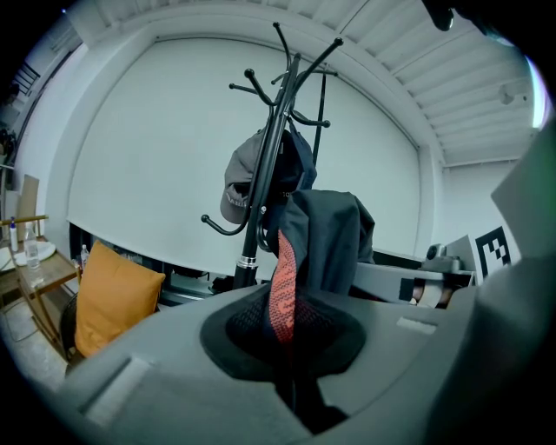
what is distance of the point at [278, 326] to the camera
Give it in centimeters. Estimated at 7.5 cm.
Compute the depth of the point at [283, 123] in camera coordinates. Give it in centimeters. Maybe 27.0 cm.
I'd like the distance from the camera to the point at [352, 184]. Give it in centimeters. 82.1 cm from the camera.
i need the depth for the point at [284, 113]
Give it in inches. Maybe 10.4 in.
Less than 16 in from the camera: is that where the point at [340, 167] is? no
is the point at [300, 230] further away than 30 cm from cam no
